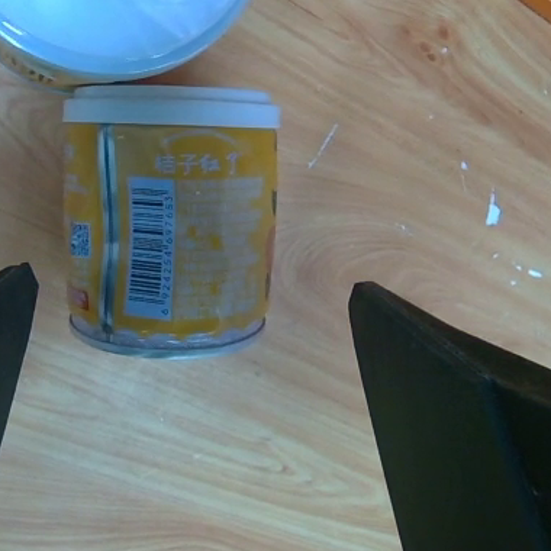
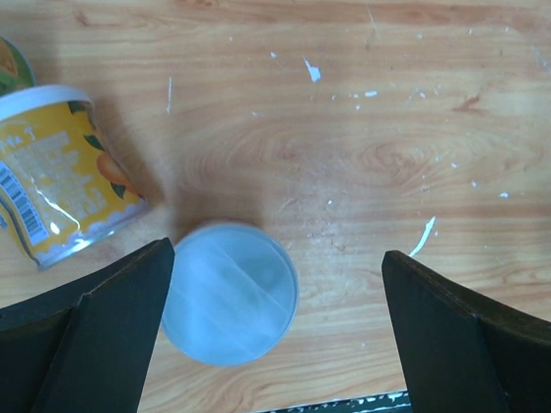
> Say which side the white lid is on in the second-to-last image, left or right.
Left
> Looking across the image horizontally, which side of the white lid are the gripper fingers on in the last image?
Right
